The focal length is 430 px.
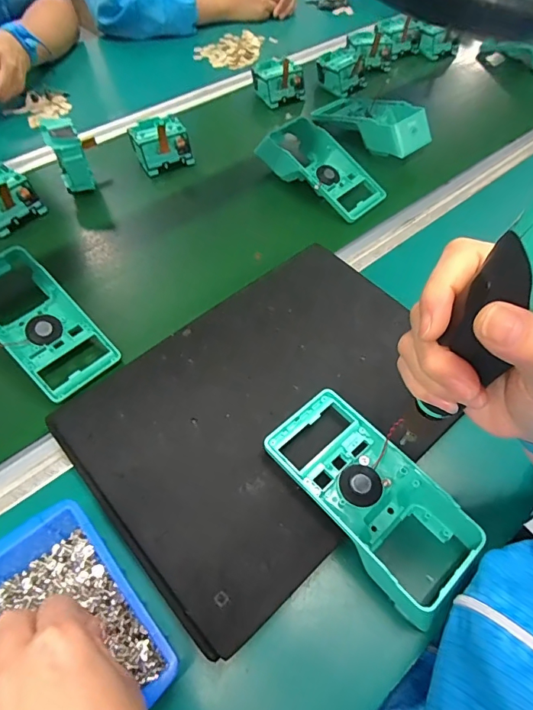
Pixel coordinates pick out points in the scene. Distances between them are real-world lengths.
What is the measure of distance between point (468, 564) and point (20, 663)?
287 mm

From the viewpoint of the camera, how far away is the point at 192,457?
1.179 ft

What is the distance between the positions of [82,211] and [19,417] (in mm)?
314

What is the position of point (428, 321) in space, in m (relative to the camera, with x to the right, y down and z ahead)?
(0.074, -0.015, 0.196)

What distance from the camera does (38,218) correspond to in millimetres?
579

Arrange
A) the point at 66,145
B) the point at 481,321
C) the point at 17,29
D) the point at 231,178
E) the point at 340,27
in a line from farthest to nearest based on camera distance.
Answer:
the point at 340,27, the point at 17,29, the point at 231,178, the point at 66,145, the point at 481,321

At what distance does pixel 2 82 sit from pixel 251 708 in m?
0.87

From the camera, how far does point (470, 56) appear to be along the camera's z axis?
3.111 ft

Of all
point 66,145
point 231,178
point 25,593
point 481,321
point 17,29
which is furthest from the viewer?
point 17,29

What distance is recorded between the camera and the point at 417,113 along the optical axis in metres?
0.64

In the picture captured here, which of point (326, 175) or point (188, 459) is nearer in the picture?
point (188, 459)

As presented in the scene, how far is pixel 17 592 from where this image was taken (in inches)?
12.19

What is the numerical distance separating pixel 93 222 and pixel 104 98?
0.42 meters

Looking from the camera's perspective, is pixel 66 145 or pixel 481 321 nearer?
pixel 481 321

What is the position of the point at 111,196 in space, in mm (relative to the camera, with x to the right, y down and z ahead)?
(-217, -219, 613)

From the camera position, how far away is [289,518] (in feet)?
1.10

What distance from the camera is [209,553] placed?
316 millimetres

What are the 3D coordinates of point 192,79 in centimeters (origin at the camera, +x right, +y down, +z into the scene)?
(-15.6, -58.2, 94.9)

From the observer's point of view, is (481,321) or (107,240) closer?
(481,321)

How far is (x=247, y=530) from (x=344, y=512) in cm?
7.9

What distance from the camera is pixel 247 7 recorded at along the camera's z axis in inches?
36.05

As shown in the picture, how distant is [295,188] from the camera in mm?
620

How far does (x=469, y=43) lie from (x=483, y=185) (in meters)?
0.51
